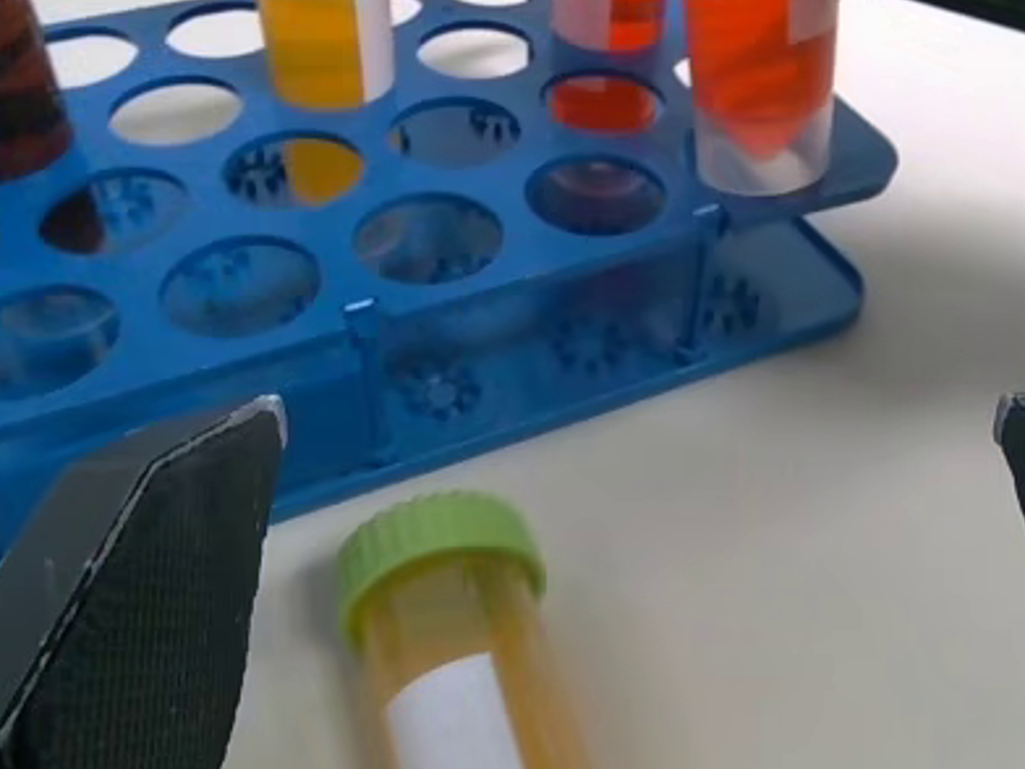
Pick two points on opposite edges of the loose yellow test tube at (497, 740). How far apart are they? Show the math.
Physical span: about 2.7 cm
Opposite edges: (392, 768), (574, 720)
Apparent span = sqrt((574 - 392)^2 + (768 - 720)^2) = 188 px
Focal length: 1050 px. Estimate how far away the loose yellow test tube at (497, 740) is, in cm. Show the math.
Depth = focal length * physical span / apparent span = 1050 * 2.7 / 188 = 15.1 cm
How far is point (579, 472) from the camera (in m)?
0.210
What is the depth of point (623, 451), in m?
0.214
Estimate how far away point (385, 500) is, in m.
0.206
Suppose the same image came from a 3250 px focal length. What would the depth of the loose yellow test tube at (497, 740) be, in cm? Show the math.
Depth = focal length * physical span / apparent span = 3250 * 2.7 / 188 = 46.7 cm
